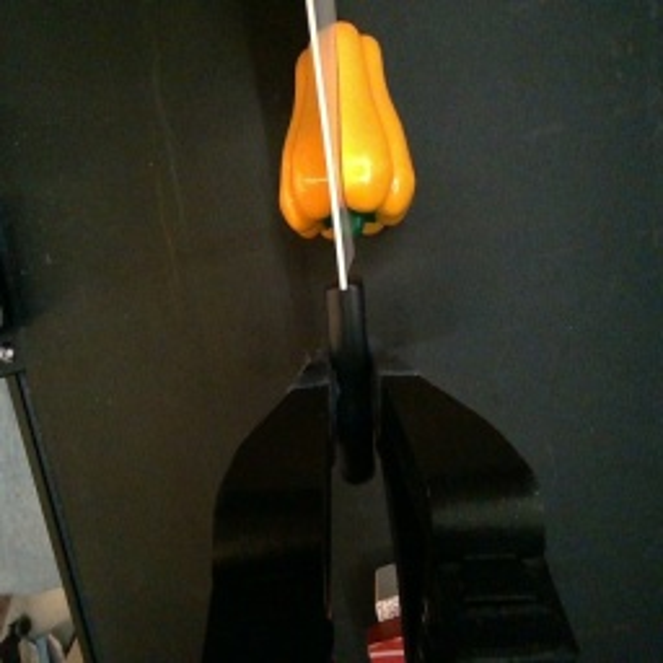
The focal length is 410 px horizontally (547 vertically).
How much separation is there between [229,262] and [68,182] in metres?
0.089

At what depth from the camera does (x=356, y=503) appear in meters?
0.216

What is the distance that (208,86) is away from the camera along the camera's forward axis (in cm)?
19.3

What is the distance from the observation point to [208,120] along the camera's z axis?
0.195 metres

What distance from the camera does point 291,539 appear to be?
0.071 m

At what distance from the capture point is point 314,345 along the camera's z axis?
0.674 feet

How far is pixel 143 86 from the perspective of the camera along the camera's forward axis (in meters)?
0.196

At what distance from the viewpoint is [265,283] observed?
20.3cm

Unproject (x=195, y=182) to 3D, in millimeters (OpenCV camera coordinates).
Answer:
(-68, -54, 200)

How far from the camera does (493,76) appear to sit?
0.596 ft

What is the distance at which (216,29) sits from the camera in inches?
7.43

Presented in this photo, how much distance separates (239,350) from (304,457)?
13.4cm

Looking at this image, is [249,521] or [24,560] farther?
[24,560]

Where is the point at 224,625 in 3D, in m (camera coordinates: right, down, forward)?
(-0.018, 0.036, 0.066)

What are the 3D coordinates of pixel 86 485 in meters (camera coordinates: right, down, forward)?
(-0.140, 0.066, 0.228)

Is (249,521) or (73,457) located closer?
(249,521)

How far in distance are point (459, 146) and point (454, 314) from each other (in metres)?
0.059

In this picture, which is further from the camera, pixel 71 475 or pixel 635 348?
pixel 71 475

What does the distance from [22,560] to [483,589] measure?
280mm

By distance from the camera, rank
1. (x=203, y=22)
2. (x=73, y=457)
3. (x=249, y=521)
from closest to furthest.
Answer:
(x=249, y=521) < (x=203, y=22) < (x=73, y=457)

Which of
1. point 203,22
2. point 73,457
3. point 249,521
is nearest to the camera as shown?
point 249,521

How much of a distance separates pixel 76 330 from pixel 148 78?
10.5 centimetres

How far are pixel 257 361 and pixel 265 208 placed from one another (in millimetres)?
58
